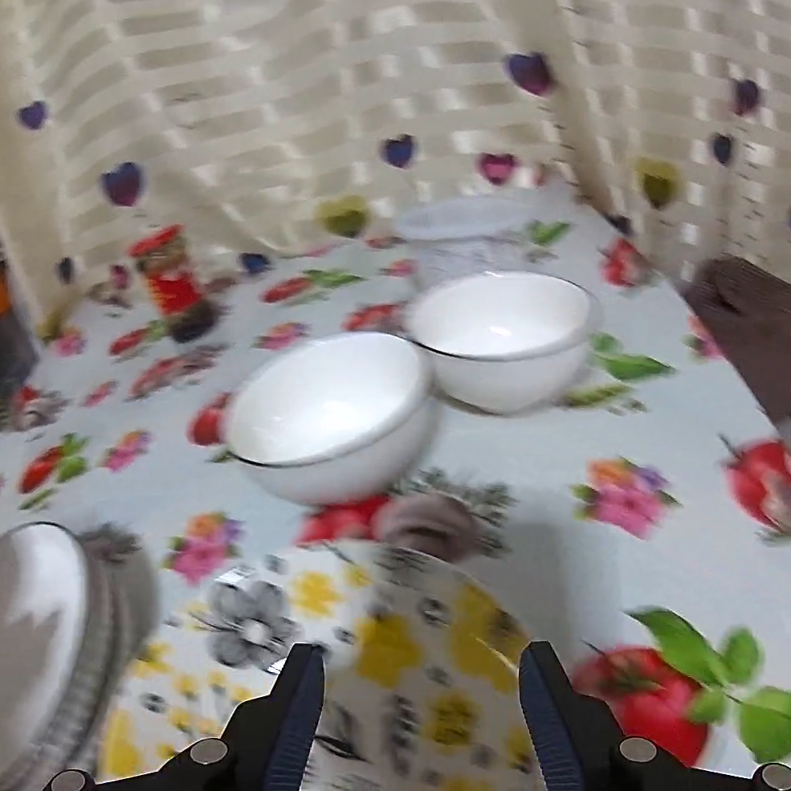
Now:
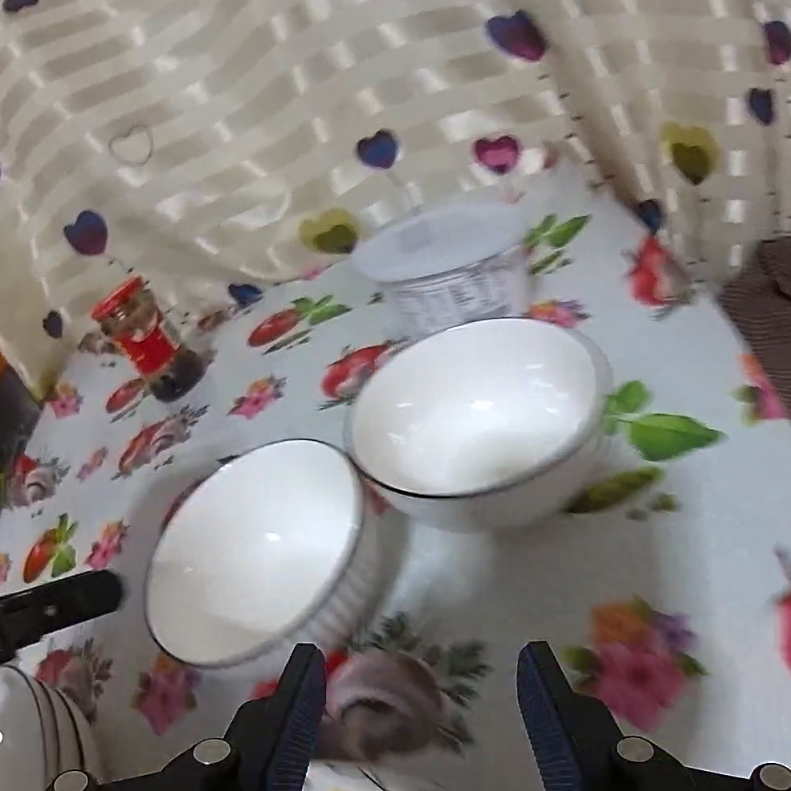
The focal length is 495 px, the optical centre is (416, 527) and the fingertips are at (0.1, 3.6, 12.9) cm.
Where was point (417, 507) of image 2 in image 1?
[458, 386]
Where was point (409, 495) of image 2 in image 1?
[463, 360]
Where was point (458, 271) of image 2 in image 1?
[480, 238]
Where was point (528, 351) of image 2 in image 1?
[535, 294]
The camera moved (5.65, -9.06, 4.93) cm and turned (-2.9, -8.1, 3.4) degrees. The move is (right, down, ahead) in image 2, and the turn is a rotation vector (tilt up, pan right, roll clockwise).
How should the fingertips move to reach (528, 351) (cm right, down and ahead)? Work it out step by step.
Same point in image 1: (535, 294)
Lens distortion: too large to triangulate
Estimated depth ≈ 23.4 cm
Right of the camera ≈ 5.6 cm
Down from the camera ≈ -8.9 cm
Offset = (right, down, depth) - fingertips = (5.6, -8.9, 23.4) - (0.1, 3.6, 12.9) = (5.5, -12.5, 10.5) cm
Between the fingers? no
